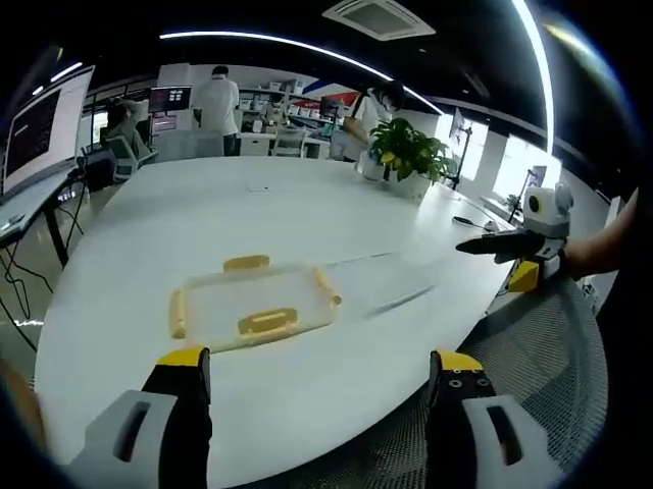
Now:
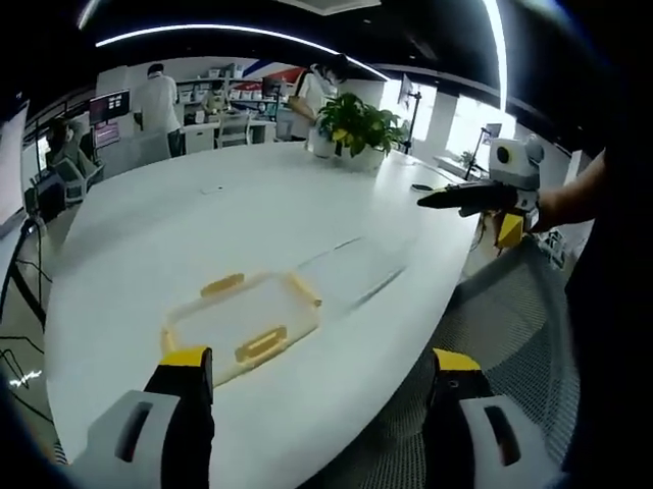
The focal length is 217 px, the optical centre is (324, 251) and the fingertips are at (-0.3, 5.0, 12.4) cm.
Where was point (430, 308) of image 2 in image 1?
[449, 333]
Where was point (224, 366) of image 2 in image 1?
[226, 335]
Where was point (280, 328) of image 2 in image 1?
[290, 309]
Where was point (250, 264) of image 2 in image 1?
[279, 254]
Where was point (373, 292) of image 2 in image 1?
[396, 304]
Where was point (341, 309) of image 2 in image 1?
[360, 312]
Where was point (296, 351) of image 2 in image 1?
[306, 340]
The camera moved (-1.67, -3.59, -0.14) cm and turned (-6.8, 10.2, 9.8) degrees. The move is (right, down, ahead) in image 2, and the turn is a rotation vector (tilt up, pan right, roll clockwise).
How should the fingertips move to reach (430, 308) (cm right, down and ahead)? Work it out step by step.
Same point in image 1: (449, 333)
Lens distortion: too large to triangulate
Estimated depth ≈ 30.2 cm
Right of the camera ≈ 16.6 cm
Down from the camera ≈ 8.8 cm
From the fingertips = (right, down, depth) - fingertips = (16.6, 8.8, 30.2) - (-0.3, 5.0, 12.4) = (16.9, 3.8, 17.8) cm
Between the fingers? no
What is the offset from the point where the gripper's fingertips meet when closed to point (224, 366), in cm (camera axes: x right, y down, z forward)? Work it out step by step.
Same point in image 1: (226, 335)
Lens distortion: too large to triangulate
Estimated depth ≈ 18.7 cm
Right of the camera ≈ -10.4 cm
Down from the camera ≈ 12.0 cm
From the fingertips = (right, down, depth) - fingertips = (-10.4, 12.0, 18.7) - (-0.3, 5.0, 12.4) = (-10.1, 7.0, 6.3) cm
Between the fingers? no
